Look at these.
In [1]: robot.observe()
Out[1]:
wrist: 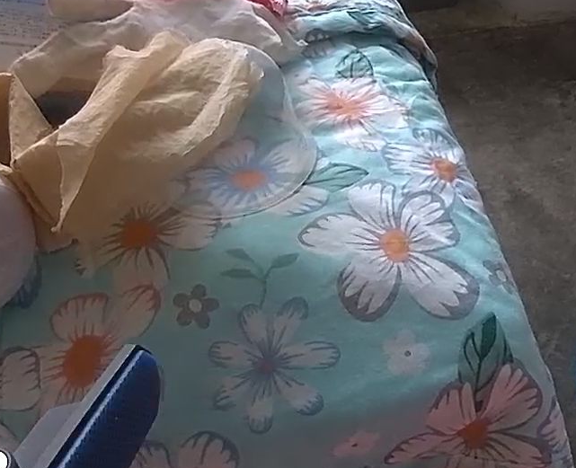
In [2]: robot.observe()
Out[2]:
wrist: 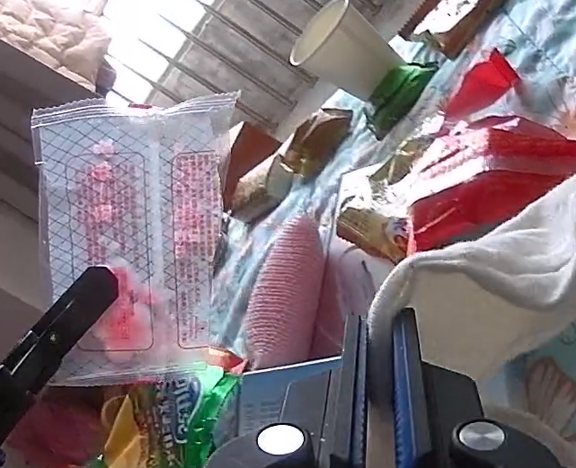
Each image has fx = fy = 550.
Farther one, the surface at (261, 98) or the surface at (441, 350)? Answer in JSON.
{"result": "surface at (261, 98)"}
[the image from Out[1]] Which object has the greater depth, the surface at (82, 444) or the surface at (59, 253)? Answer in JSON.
{"result": "surface at (59, 253)"}
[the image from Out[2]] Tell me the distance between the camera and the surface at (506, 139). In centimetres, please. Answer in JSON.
{"result_cm": 23.4}
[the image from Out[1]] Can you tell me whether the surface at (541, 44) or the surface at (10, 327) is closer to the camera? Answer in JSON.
{"result": "surface at (10, 327)"}
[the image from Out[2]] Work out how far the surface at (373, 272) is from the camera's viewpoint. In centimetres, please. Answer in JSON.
{"result_cm": 30.1}
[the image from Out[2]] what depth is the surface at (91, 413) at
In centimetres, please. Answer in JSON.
{"result_cm": 155.1}
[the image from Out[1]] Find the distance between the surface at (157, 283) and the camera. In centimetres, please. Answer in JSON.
{"result_cm": 22.7}
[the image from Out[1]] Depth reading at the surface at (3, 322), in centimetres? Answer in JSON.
{"result_cm": 22.6}
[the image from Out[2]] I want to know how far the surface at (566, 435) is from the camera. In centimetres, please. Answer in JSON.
{"result_cm": 18.9}
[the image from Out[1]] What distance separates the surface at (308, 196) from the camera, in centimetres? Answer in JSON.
{"result_cm": 25.6}
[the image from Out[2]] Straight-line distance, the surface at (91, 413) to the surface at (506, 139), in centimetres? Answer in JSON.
{"result_cm": 160.7}
